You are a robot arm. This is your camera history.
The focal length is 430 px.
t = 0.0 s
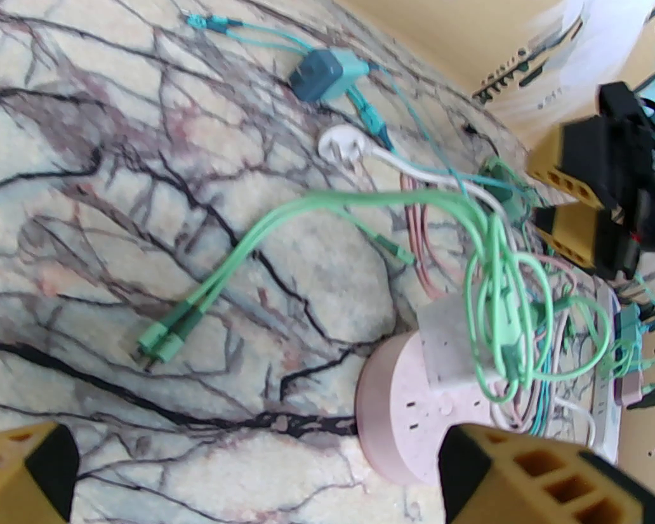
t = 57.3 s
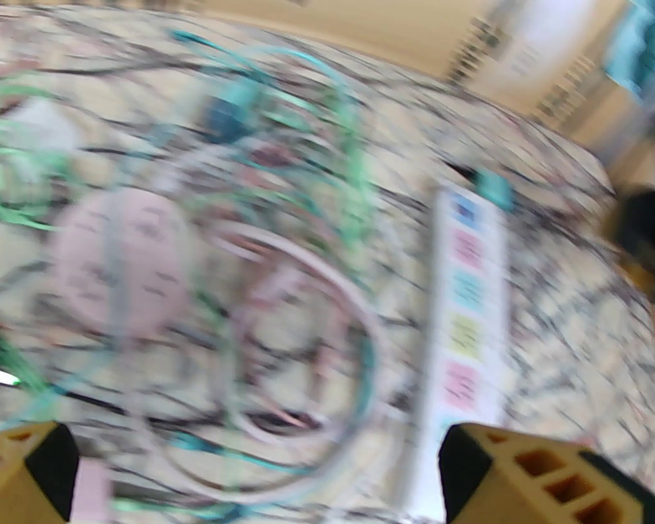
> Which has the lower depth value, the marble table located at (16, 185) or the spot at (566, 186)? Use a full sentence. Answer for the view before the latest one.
Comparing how far the marble table located at (16, 185) and the spot at (566, 186) are from the camera, the nearer is the marble table located at (16, 185).
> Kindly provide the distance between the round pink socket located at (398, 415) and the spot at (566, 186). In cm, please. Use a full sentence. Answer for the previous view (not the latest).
The round pink socket located at (398, 415) and the spot at (566, 186) are 17.2 cm apart.
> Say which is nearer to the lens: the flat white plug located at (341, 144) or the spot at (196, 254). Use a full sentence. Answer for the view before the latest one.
Between the flat white plug located at (341, 144) and the spot at (196, 254), the one that comes first in depth is the spot at (196, 254).
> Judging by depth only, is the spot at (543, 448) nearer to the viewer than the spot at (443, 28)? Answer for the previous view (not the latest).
yes
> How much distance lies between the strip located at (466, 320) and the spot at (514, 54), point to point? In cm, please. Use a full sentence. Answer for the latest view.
The estimated distance from the spot at (514, 54) to the strip located at (466, 320) is 44.5 cm.
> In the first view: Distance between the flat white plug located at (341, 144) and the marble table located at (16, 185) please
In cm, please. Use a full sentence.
The 3D distance between the flat white plug located at (341, 144) and the marble table located at (16, 185) comes to 20.3 cm.
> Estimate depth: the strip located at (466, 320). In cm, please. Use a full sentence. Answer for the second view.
From where the picture was taken, the strip located at (466, 320) is about 33.1 cm away.
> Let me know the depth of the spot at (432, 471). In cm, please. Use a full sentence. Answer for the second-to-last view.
The spot at (432, 471) is at a depth of 21.3 cm.
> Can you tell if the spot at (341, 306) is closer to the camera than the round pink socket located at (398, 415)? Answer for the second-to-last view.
no
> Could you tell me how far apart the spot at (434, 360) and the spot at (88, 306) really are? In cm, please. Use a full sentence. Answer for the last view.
A string stretched from the spot at (434, 360) to the spot at (88, 306) would measure 24.2 cm.
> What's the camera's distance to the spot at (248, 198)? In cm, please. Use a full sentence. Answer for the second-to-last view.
The z-distance from the camera to the spot at (248, 198) is 23.9 cm.
